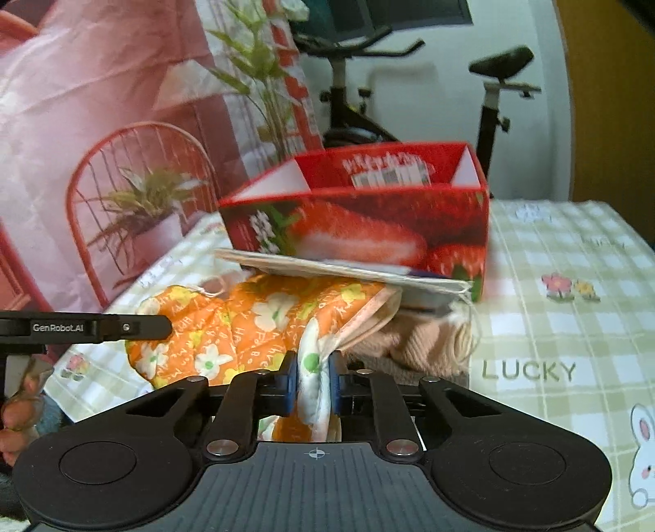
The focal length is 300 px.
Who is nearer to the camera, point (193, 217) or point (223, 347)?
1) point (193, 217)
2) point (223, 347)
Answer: 2
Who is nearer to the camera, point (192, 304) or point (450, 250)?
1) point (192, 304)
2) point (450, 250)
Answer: 1
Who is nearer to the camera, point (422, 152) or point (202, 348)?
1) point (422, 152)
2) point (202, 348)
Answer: 2
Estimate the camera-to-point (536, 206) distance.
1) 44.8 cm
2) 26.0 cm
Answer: 1
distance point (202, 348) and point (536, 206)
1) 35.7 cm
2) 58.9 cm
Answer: 2
